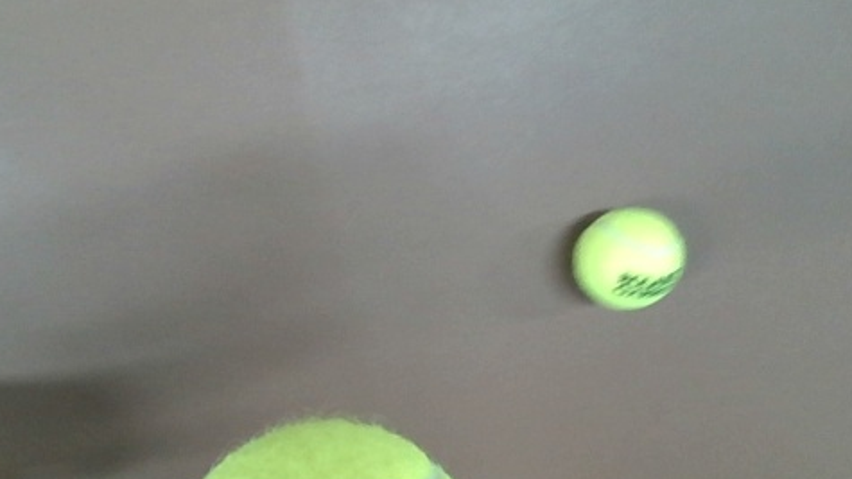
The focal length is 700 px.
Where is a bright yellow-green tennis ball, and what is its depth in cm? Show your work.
Position in the image: (630, 252)
Endpoints: (573, 259), (684, 259)
Size in the image = 684 - 573 = 111 px
True size ~ 6.9 cm
Distance from the camera = focal length * true size / size in the image = 700 * 6.9 / 111 = 43.5 cm
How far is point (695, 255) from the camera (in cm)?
49.9
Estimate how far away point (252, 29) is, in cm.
45.0
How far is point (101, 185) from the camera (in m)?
0.48
